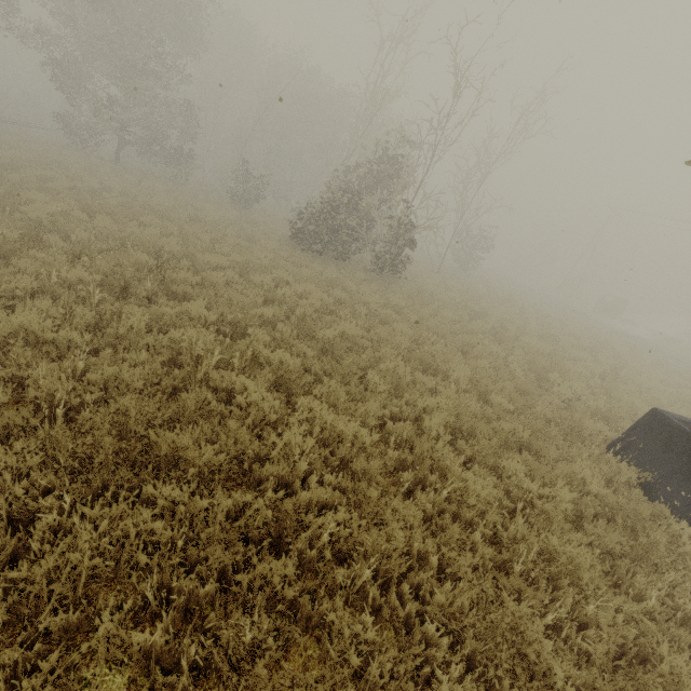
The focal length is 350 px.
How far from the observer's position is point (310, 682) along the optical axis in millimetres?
2395

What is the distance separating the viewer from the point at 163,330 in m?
6.30

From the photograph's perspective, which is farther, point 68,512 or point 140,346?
point 140,346

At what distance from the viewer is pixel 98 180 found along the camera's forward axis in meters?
16.6

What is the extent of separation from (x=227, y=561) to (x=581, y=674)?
324 cm

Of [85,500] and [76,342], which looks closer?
[85,500]

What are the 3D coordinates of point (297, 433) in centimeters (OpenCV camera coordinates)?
(-57, 105, 412)

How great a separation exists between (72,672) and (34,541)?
101 centimetres

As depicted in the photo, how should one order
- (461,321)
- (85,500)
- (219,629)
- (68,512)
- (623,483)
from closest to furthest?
(219,629) < (68,512) < (85,500) < (623,483) < (461,321)

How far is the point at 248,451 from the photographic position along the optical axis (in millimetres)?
4109

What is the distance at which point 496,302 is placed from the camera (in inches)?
808

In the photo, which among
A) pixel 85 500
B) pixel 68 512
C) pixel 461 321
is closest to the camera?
pixel 68 512

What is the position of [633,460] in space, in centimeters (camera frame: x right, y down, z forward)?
(551, 220, 662)

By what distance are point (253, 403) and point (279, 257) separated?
10.2m

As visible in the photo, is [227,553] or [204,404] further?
[204,404]

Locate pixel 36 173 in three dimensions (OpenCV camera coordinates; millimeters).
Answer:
(-12248, -6818, 13680)

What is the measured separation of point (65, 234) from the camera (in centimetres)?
930

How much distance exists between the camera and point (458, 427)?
6.09m

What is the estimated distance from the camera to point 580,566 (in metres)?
3.76

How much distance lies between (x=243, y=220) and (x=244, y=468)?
17408 mm
